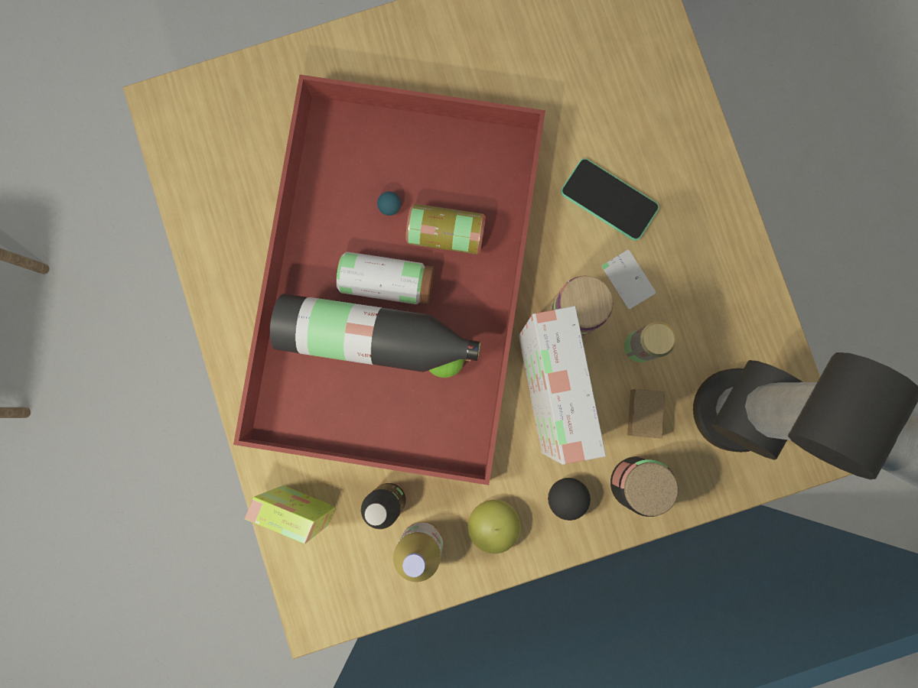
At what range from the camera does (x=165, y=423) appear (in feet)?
6.766

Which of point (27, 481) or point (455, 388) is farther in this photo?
point (27, 481)

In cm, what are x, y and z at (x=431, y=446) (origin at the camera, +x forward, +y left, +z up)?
(129.7, 4.4, -16.7)

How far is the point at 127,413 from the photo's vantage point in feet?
6.778

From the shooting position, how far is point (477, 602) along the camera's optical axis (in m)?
1.783

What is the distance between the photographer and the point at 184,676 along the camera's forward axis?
200.6cm

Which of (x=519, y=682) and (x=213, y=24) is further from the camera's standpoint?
(x=213, y=24)

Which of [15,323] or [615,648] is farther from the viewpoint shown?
[15,323]

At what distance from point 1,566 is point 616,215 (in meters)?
1.782

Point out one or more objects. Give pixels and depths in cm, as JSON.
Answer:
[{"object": "bottle", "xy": [383, 506], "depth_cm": 112.0}, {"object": "box", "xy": [561, 387], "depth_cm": 101.3}]

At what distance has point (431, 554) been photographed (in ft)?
3.713

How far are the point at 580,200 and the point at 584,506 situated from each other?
500 millimetres

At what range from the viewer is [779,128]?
2.112 metres

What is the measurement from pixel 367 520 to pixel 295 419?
26.6 cm

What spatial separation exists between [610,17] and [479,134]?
30.5 centimetres

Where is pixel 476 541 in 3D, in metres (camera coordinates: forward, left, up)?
(1.225, -0.028, -0.305)

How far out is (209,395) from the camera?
2.068 meters

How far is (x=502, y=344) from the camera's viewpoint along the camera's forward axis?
1310mm
